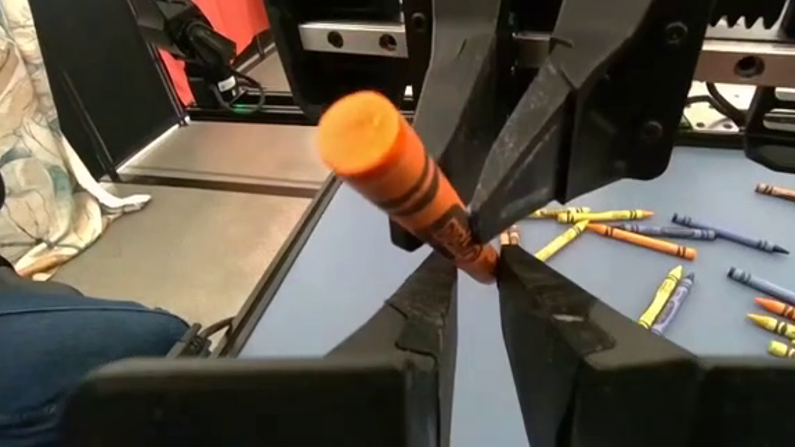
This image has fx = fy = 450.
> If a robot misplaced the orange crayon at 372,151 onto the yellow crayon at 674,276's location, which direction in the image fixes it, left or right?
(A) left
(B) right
(A) left
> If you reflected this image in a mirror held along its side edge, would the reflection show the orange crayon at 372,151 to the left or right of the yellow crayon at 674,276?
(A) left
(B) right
(B) right
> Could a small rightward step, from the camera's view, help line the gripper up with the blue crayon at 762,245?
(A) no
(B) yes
(B) yes
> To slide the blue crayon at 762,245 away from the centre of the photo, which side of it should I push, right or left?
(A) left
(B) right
(A) left
